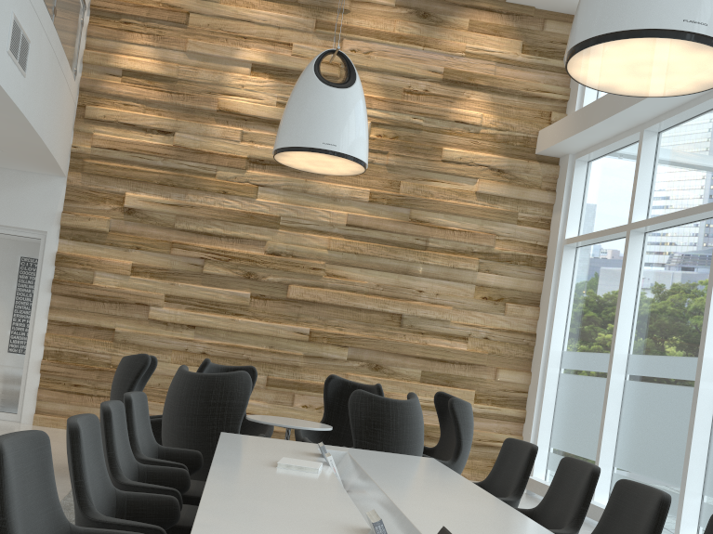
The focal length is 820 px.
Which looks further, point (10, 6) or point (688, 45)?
point (10, 6)

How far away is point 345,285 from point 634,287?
348 centimetres

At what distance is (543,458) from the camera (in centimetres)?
1023

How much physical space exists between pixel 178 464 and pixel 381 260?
6175 millimetres

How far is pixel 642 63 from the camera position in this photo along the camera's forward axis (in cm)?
445

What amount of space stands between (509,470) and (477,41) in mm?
7020

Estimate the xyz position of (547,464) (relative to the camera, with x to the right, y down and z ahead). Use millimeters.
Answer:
(2406, 2481, 10196)

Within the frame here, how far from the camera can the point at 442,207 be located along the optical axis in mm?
10684

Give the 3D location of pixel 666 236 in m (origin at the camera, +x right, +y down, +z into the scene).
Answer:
(3.17, -0.31, 8.59)

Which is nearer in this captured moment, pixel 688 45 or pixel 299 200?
pixel 688 45

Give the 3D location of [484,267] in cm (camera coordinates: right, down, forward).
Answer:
(165, 1, 1069)

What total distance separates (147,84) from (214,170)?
1.35 metres

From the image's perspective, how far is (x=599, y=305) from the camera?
9693mm

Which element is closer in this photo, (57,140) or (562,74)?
(57,140)

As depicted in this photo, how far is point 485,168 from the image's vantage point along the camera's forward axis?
35.4 feet

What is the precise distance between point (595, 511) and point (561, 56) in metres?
5.93

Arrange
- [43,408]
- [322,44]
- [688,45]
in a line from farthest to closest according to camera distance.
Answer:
[322,44], [43,408], [688,45]

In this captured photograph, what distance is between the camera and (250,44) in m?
10.7

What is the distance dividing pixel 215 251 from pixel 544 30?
5100mm

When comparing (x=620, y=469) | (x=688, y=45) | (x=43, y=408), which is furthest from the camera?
(x=43, y=408)

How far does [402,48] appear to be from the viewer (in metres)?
10.8

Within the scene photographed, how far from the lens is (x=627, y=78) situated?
4676mm

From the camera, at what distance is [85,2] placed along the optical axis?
416 inches
